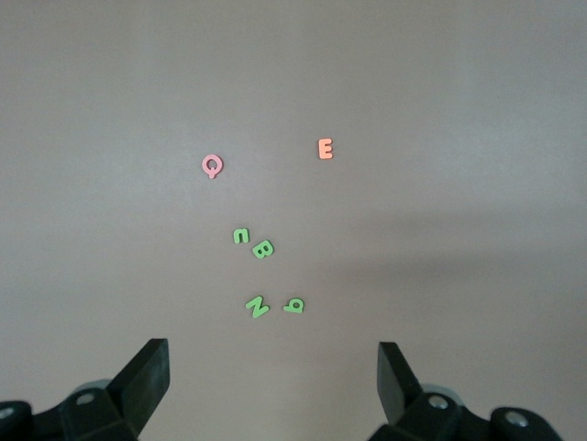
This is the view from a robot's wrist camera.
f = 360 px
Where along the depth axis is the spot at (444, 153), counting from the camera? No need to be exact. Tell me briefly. The depth is 23 in.
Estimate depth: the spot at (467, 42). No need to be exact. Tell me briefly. About 23 in from the camera.
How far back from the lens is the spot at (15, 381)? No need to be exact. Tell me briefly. Around 25 in.
